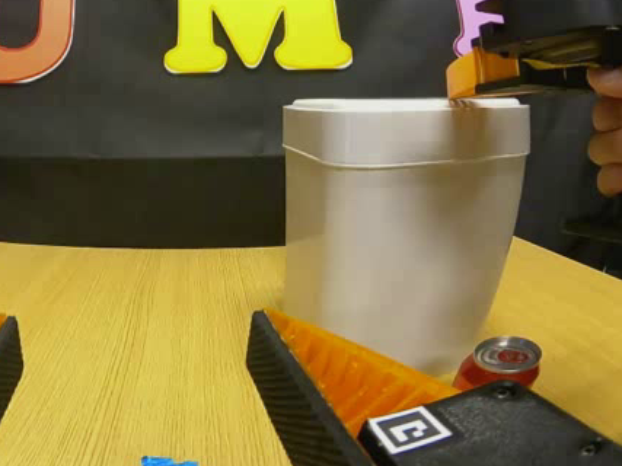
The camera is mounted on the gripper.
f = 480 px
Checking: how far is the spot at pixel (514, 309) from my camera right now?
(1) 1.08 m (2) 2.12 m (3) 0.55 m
(3)

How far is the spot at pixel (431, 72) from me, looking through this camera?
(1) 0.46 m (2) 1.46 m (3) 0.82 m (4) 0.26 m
(3)

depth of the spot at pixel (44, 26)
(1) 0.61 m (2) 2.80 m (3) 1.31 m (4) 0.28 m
(1)

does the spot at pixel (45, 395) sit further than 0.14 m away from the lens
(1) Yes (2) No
(1)

